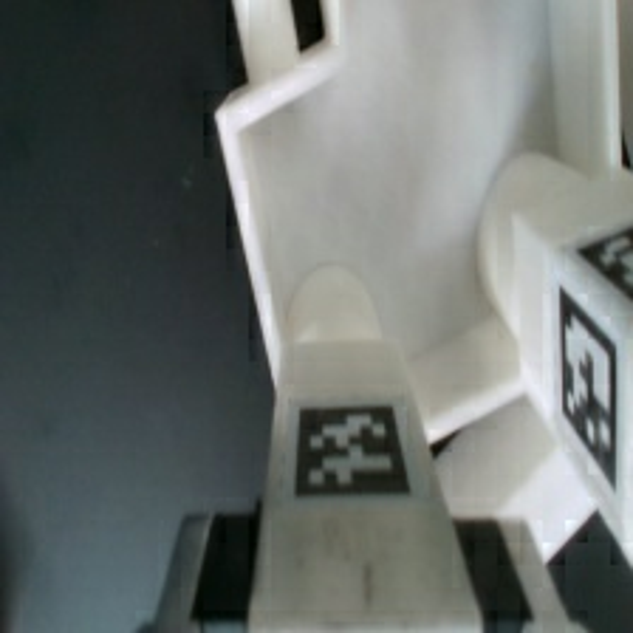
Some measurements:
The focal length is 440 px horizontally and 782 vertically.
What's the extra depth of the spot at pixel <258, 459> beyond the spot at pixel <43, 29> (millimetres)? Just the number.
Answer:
31
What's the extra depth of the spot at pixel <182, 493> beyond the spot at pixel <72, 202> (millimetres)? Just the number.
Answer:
22
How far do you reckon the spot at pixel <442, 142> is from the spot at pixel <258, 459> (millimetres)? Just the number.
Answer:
87
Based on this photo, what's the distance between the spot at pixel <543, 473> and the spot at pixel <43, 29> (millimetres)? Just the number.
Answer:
163
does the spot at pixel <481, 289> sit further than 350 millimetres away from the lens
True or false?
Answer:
false
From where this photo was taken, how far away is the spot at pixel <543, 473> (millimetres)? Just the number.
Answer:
135
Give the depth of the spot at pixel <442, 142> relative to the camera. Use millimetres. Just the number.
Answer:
139
